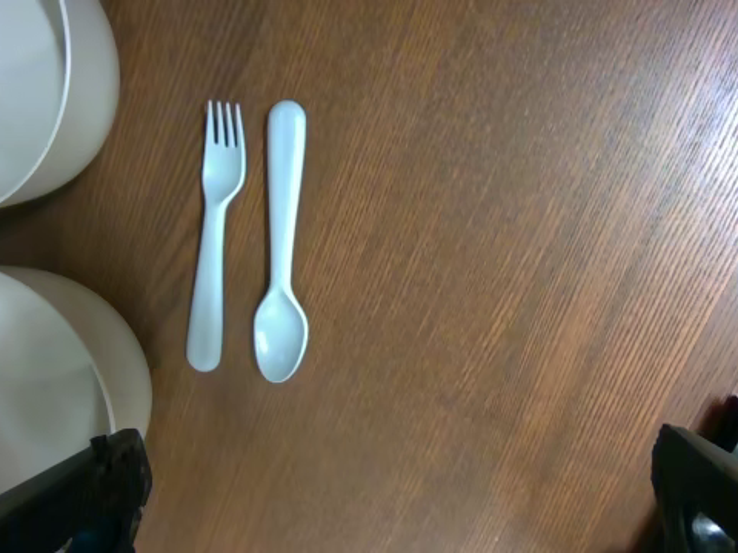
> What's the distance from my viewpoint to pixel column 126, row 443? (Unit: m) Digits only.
0.090
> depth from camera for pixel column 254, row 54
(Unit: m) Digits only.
0.283
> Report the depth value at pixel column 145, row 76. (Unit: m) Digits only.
0.296
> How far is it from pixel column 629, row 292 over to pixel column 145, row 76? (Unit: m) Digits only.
0.304
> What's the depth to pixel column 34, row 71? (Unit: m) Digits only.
0.304
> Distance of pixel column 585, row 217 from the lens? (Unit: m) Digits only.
0.267
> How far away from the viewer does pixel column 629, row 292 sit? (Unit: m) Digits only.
0.269
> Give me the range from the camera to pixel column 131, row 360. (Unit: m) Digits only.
0.291
